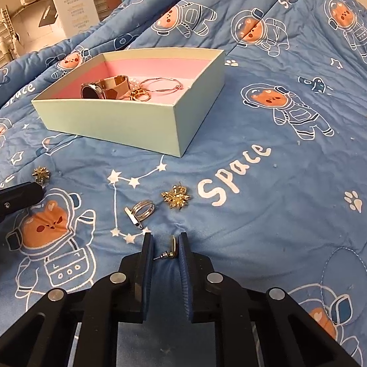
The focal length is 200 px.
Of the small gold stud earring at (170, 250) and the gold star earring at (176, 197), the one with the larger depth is the gold star earring.
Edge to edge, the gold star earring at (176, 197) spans 0.016 m.
